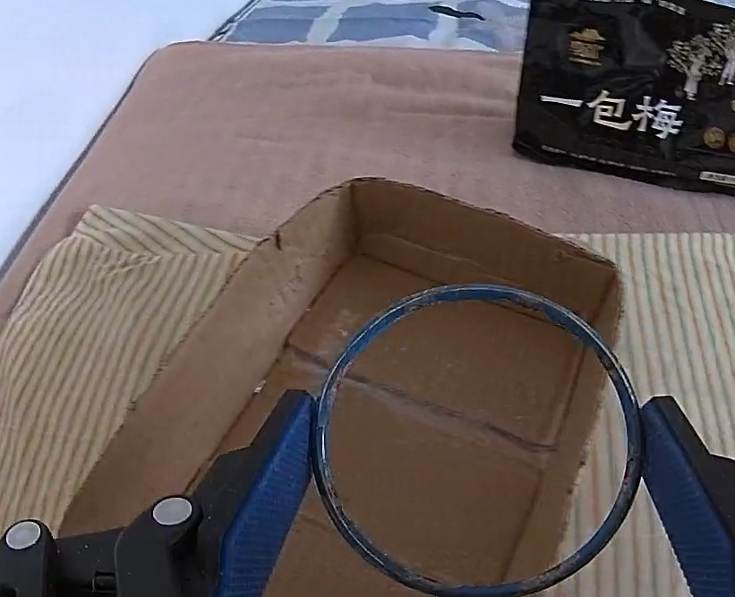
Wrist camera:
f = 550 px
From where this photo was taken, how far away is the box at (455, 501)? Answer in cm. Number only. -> 24.6
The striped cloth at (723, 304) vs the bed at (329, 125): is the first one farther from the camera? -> Nope.
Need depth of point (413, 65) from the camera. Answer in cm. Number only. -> 51.0
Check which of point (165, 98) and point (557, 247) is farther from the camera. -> point (165, 98)
